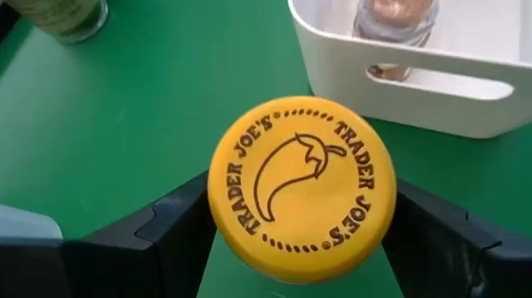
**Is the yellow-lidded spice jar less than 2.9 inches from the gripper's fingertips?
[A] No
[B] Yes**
[B]

